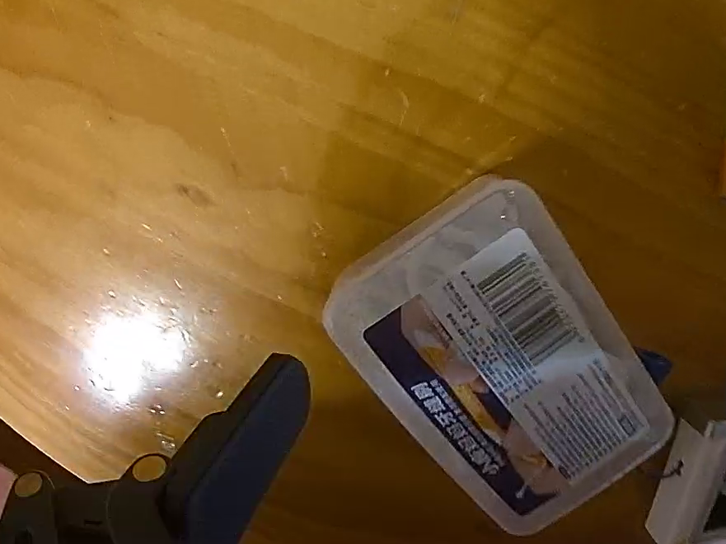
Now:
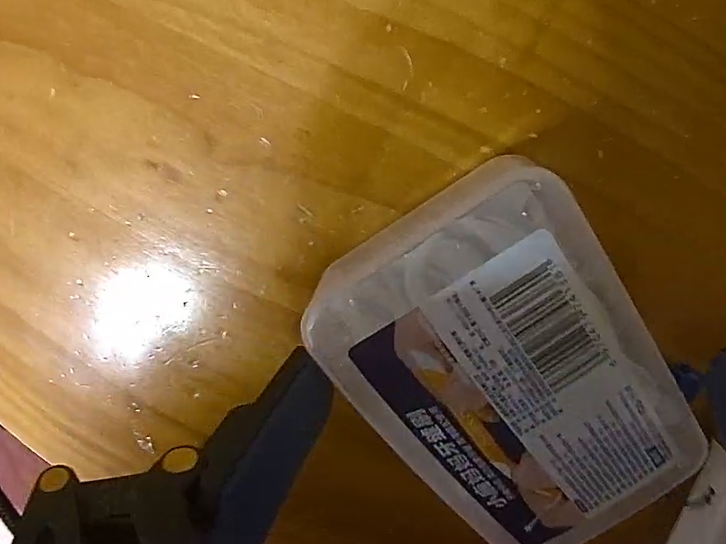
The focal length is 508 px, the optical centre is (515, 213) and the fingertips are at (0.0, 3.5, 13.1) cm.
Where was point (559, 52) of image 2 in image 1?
[529, 88]
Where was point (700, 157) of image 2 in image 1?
[653, 172]
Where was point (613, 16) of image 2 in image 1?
[573, 56]
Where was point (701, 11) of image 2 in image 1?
[649, 47]
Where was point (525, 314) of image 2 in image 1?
[507, 298]
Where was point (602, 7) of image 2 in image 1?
[564, 49]
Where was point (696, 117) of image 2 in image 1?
[648, 137]
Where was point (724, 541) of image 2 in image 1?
[695, 514]
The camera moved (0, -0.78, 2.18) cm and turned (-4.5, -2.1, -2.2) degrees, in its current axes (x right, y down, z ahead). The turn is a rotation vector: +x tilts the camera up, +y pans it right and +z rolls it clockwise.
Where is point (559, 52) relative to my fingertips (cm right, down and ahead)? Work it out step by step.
In image 1: (529, 88)
Lens distortion: small
Corrected for the turn = (529, 88) rotated by (4.5, 2.1, 2.2) degrees = (554, 46)
Shift in y = 46 − 52 = -6 px, too small to triangulate
Estimated depth ≈ 11.2 cm
Right of the camera ≈ 1.0 cm
Down from the camera ≈ -3.7 cm
From the fingertips = (right, down, depth) − fingertips = (1.0, -3.7, 11.2) − (0.0, 3.5, 13.1) = (1.0, -7.2, -1.9) cm
Between the fingers? no
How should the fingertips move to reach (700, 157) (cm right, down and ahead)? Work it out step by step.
In image 1: (653, 172)
Lens distortion: too large to triangulate
Estimated depth ≈ 12.3 cm
Right of the camera ≈ 4.7 cm
Down from the camera ≈ -1.4 cm
From the fingertips = (right, down, depth) − fingertips = (4.7, -1.4, 12.3) − (0.0, 3.5, 13.1) = (4.7, -4.9, -0.8) cm
Between the fingers? no
